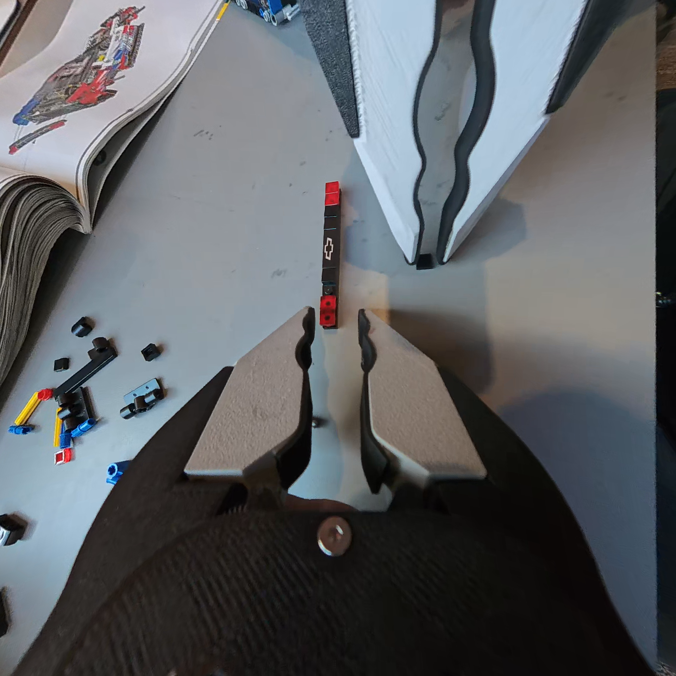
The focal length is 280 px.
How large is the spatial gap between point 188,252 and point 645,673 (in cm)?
23.5

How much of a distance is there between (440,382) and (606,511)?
0.317ft

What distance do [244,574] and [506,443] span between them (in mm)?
63

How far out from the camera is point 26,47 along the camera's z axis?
1.010 ft

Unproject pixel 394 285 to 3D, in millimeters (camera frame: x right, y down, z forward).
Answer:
(31, -29, 156)

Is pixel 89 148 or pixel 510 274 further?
pixel 89 148

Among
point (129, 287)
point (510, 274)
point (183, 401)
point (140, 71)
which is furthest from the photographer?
point (140, 71)

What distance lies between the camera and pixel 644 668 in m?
0.04

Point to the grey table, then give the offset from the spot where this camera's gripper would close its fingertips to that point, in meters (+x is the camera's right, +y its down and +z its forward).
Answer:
(219,237), offset (-0.079, -0.052, 0.038)

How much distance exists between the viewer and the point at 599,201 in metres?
0.14

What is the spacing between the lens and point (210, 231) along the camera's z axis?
0.19 metres

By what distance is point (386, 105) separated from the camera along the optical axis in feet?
0.31

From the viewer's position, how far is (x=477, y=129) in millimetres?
98

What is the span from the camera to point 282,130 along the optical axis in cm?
20.0

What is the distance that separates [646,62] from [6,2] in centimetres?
63.8

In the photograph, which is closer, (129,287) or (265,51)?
(129,287)

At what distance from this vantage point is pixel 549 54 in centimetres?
8.2

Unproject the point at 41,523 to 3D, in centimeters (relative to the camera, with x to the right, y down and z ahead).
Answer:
(-17.4, 10.9, 16.7)
